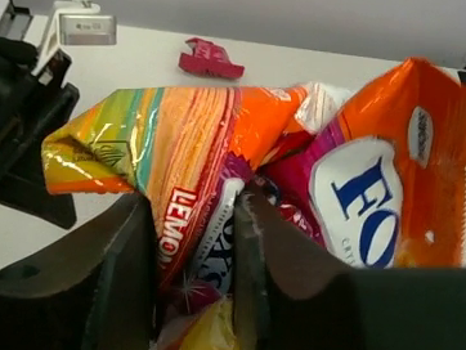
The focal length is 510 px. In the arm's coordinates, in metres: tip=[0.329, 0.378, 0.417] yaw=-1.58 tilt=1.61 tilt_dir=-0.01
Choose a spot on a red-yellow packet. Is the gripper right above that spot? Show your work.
Red-yellow packet: at (186, 144)
Going straight down, the gripper lands at: (197, 182)
Error right in the image ≈ -0.005 m
Error up in the image ≈ -0.003 m
Image right, in the arm's axes = (cos(yaw), sin(yaw)) = (cos(-1.58), sin(-1.58)) = (-0.009, -1.000)
Image up, in the arm's axes = (-sin(yaw), cos(yaw)) = (1.000, -0.009)
Move = error right · image right + error up · image up = -0.005 · (-0.009, -1.000) + (-0.003) · (1.000, -0.009) = (-0.003, 0.005) m
New position = tip + move = (0.329, 0.378) + (-0.003, 0.005) = (0.326, 0.383) m
Length of the move = √((-0.003)² + 0.005²) = 0.006 m
Lined up (within 0.02 m)? 0.006 < 0.02, so yes
